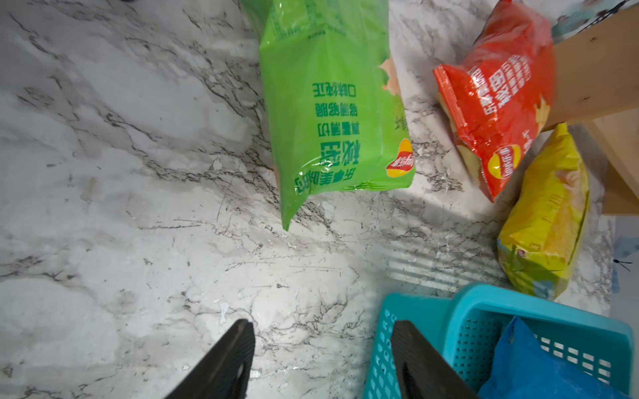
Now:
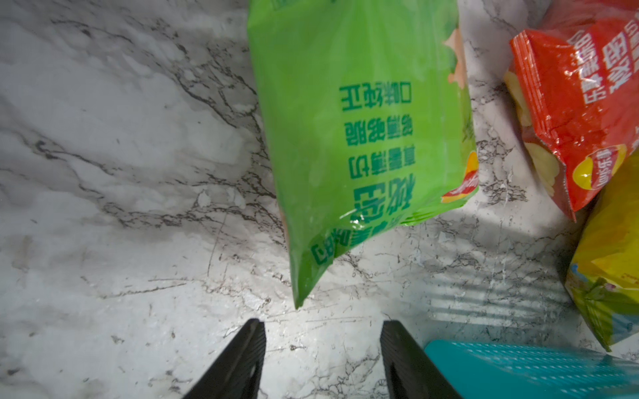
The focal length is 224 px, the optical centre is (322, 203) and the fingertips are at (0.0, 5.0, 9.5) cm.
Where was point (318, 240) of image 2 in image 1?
[299, 175]
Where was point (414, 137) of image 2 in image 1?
[358, 117]
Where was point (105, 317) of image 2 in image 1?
[140, 243]
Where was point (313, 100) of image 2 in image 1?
[295, 90]
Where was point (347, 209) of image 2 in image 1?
[316, 155]
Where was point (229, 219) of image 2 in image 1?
[234, 181]
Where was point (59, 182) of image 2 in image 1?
[119, 142]
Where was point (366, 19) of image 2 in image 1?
[325, 48]
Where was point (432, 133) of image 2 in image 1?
[371, 118]
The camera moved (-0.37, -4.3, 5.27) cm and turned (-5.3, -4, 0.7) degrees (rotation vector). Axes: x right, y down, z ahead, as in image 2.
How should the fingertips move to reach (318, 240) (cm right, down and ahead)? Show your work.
Same point in image 1: (299, 175)
Lens distortion: small
Without the rotation = (299, 175) rotated by (5.3, 4, -0.7) degrees = (314, 154)
Shift in y = 154 − 240 = -86 px
Pixels from centre = 154 − 203 = -49 px
Depth = (focal length × move down − pixels from centre × move ahead) / shift = (224 × (-4.3) − (-49) × 5.27) / (-86) = (-963.2 − (-258.23)) / (-86) = -704.97 / (-86) = 8.2 cm
Right of the camera = (x − centre x) × depth / focal length = (318 − 322) × 8.2 / 224 = -0.1 cm
Down from the camera = (y − centre y) × depth / focal length = (240 − 203) × 8.2 / 224 = 1.4 cm
From the fingertips = (right, down, depth) − fingertips = (-0.1, 1.4, 8.2) − (0.0, 5.0, 9.5) = (-0.1, -3.6, -1.3) cm
Between the fingers? no
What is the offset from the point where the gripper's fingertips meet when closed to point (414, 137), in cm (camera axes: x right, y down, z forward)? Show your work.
Same point in image 1: (358, 117)
Lens distortion: small, but non-square pixels can throw off triangulation
Estimated depth ≈ 9.4 cm
Right of the camera ≈ 3.9 cm
Down from the camera ≈ -2.6 cm
From the fingertips = (right, down, depth) − fingertips = (3.9, -2.6, 9.4) − (0.0, 5.0, 9.5) = (3.9, -7.6, -0.1) cm
Between the fingers? no
